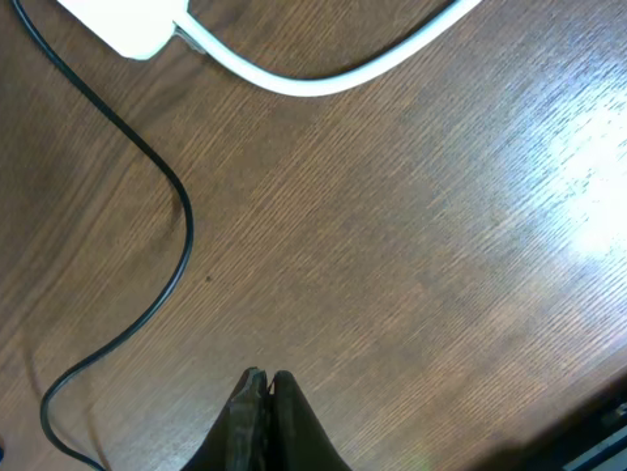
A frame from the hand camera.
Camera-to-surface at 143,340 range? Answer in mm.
about 280 mm

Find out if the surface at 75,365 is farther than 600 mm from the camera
nope

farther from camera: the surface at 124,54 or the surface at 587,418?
the surface at 587,418

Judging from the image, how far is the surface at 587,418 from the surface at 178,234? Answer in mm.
about 285 mm

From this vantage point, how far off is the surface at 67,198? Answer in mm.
about 250 mm

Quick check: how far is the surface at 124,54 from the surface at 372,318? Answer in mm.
about 206 mm

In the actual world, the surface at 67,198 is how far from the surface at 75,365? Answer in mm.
about 123 mm

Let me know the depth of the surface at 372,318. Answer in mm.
about 270 mm

